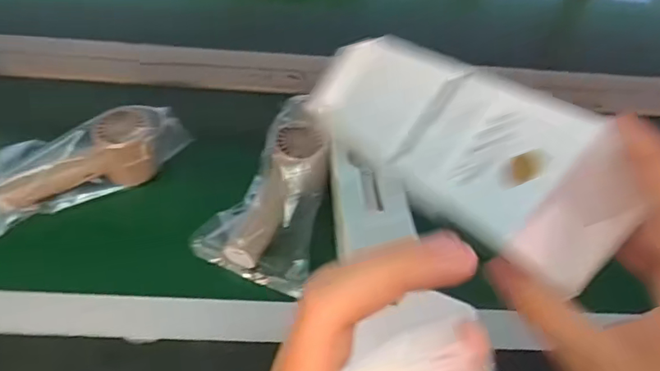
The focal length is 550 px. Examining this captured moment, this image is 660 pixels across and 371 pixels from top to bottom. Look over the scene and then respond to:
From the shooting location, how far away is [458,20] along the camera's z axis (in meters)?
1.199

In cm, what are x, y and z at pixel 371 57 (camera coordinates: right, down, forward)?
(2.4, -7.9, 34.5)

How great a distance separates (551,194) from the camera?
8.79 inches

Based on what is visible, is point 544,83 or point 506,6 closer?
point 544,83

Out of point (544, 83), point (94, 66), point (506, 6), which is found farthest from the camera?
point (506, 6)

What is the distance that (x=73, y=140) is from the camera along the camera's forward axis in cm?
51.0

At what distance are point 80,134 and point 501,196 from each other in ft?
1.388

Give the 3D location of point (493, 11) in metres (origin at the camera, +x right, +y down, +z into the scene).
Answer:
(0.329, -0.352, 1.173)

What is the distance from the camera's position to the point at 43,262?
0.700 metres

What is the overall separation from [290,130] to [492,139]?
1.065ft

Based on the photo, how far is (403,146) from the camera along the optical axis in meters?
0.286

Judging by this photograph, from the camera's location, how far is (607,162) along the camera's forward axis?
0.726 ft

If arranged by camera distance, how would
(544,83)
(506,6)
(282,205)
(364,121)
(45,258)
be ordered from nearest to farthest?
(364,121), (282,205), (45,258), (544,83), (506,6)

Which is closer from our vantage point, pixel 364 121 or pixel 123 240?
pixel 364 121

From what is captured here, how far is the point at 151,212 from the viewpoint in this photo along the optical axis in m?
0.807

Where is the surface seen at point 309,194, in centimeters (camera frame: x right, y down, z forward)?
(-2.1, 0.9, 53.2)

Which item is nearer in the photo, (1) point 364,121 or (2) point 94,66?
(1) point 364,121

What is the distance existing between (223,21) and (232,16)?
35 millimetres

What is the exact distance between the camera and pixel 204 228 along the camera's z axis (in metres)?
0.512

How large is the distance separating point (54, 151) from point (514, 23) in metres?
0.974

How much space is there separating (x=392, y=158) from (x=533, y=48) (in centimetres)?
103.8

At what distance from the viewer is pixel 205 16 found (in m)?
1.265

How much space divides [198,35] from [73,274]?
73.8cm
